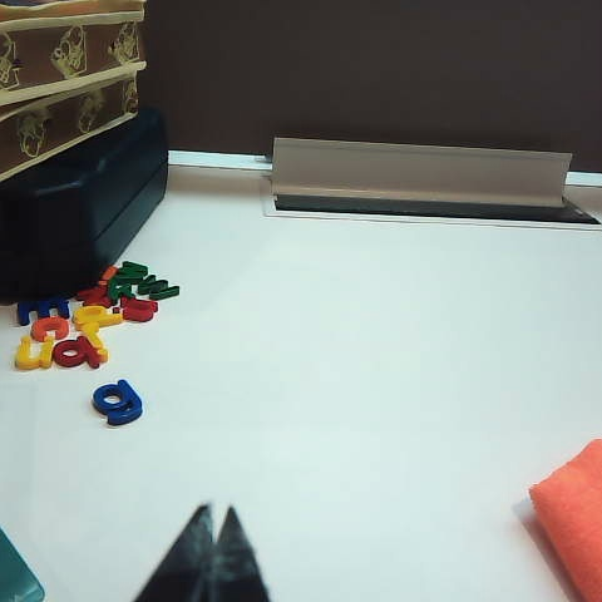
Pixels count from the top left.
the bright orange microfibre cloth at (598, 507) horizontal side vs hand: Right.
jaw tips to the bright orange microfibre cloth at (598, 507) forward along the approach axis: 12.6 centimeters.
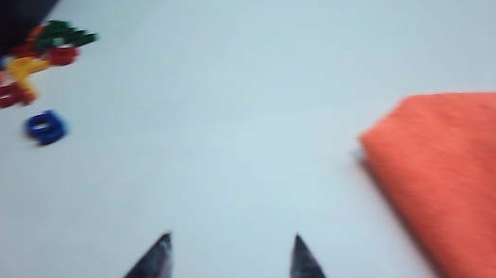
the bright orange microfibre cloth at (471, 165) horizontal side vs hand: Right.
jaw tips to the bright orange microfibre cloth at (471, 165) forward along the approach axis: 14.7 centimeters.
